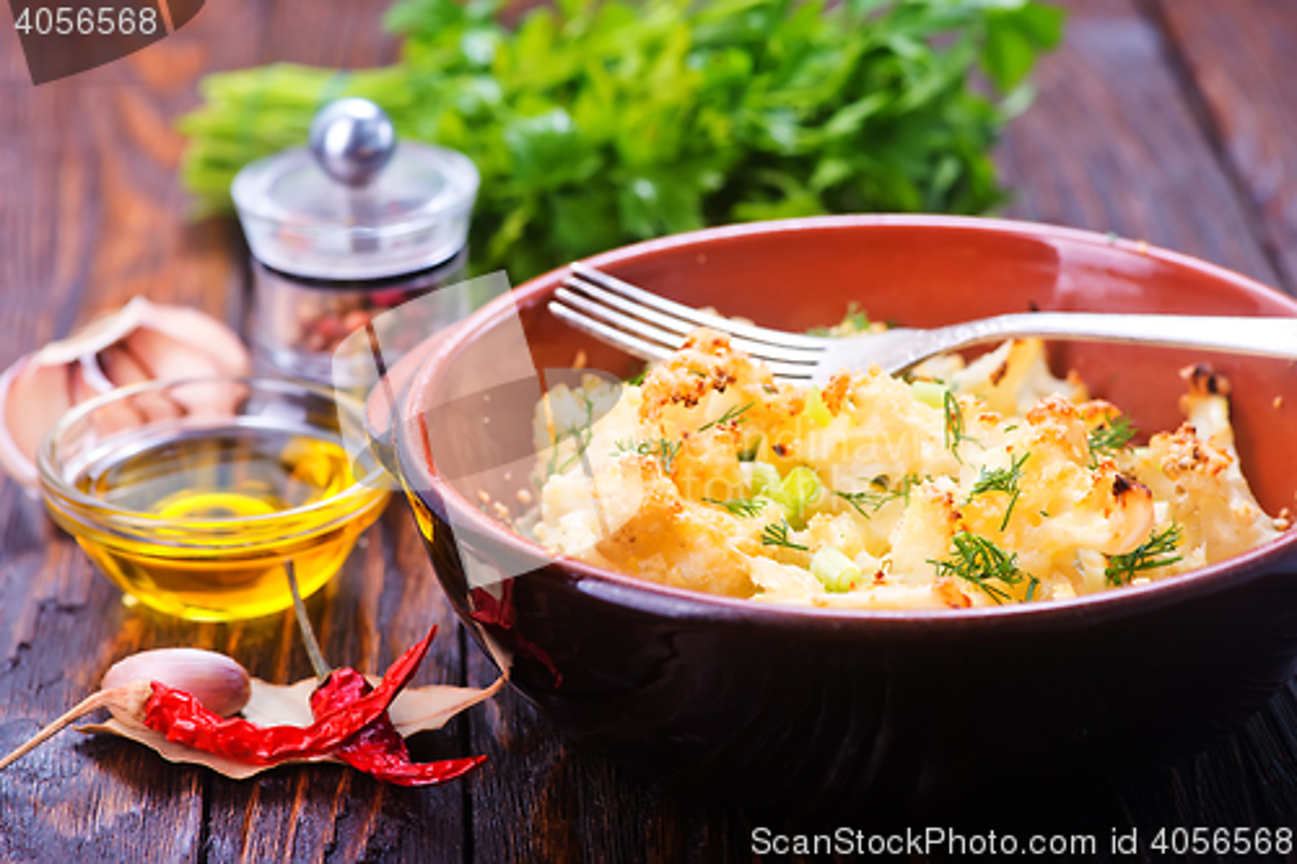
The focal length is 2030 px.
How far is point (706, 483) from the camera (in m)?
0.373
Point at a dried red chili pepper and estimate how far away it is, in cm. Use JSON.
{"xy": [278, 738], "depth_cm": 38.0}
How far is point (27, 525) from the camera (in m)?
0.461
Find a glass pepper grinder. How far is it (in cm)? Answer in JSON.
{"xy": [354, 242], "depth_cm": 51.7}
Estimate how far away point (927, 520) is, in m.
0.352
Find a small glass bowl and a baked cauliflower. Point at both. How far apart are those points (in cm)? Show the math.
Small glass bowl: at (211, 491), depth ≈ 45.2 cm
Baked cauliflower: at (885, 481), depth ≈ 38.0 cm
Offset across the image ≈ 14.2 cm
Depth offset = 45.2 - 38.0 = 7.2 cm
Distance = √(offset across the image² + depth offset²) = √(14.2² + 7.2²) = 15.9 cm
